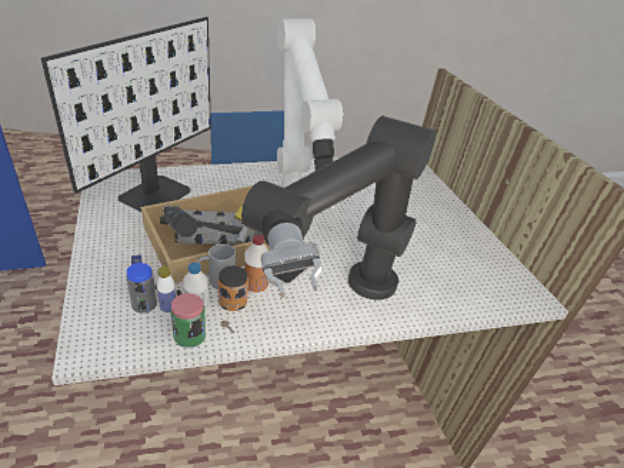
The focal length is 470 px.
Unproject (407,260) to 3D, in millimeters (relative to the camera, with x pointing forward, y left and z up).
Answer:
(1485, -291, -85)

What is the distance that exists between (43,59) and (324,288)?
92.5 centimetres

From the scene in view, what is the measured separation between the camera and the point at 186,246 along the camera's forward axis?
1.412 metres

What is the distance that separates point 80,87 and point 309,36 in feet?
2.165

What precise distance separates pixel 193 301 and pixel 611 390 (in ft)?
7.196

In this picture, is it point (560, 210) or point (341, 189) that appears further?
point (560, 210)

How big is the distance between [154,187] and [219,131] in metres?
1.086

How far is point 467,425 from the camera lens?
184.8 cm

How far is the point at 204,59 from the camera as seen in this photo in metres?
1.602

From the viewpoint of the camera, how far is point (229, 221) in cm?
145.7

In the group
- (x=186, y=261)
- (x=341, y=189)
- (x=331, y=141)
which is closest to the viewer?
(x=341, y=189)

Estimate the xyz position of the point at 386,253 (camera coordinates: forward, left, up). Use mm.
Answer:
(1257, -191, -53)

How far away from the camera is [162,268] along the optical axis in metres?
1.111

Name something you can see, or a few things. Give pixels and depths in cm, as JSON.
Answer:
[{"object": "bottle", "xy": [254, 267], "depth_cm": 121.3}, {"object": "monitor", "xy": [132, 106], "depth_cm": 139.4}, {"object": "mug", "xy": [219, 266], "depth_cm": 122.6}]

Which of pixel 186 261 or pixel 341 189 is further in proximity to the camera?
pixel 186 261

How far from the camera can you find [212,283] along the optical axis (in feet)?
4.183

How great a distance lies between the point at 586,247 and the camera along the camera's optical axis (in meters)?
1.318

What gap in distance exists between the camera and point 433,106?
1.961 metres
